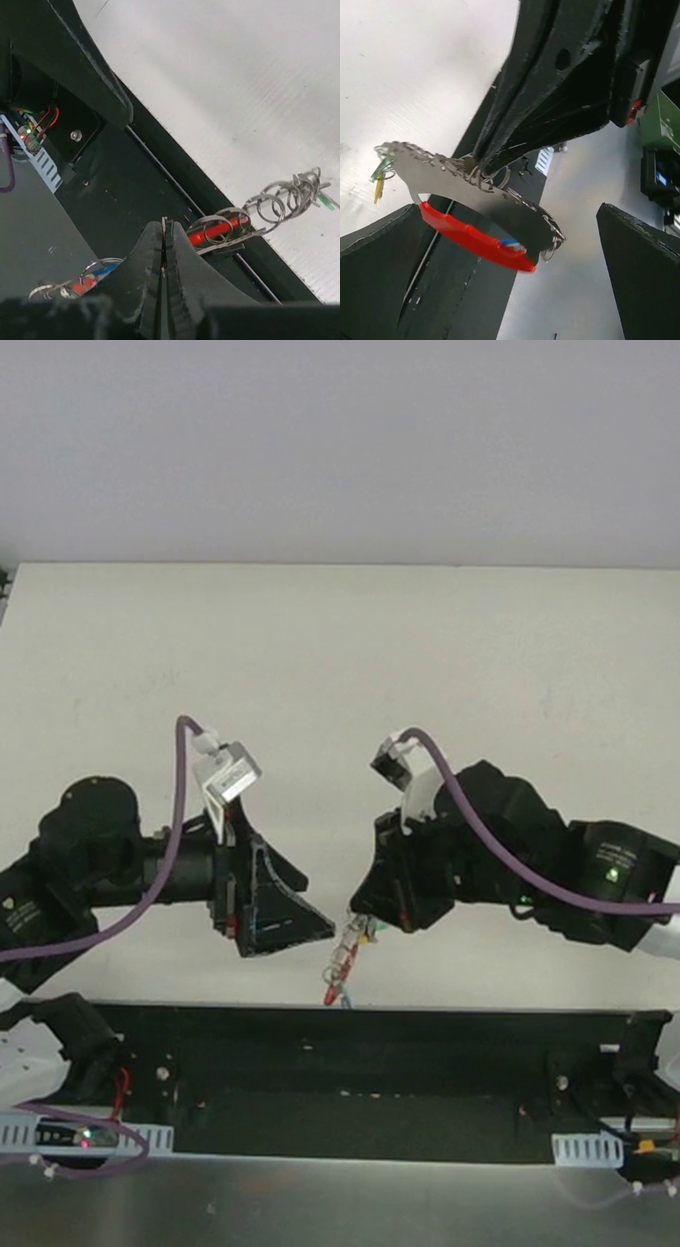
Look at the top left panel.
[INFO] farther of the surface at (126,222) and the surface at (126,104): the surface at (126,222)
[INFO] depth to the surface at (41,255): 481 millimetres
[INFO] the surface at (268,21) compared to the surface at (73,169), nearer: the surface at (268,21)
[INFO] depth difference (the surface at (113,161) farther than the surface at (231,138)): 63 millimetres
